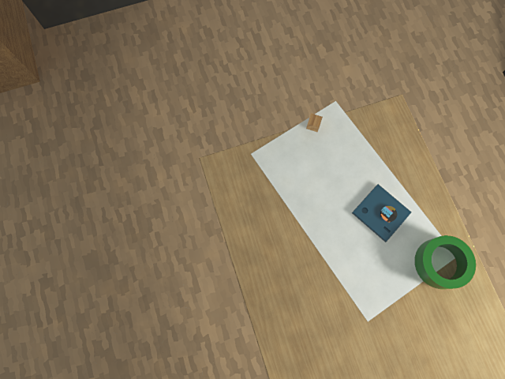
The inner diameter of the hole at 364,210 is 0.6 inches.
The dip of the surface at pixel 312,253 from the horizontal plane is 0°.
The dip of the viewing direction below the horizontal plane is 75°.
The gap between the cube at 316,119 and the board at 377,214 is 7.5 inches.
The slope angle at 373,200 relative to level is 0°.
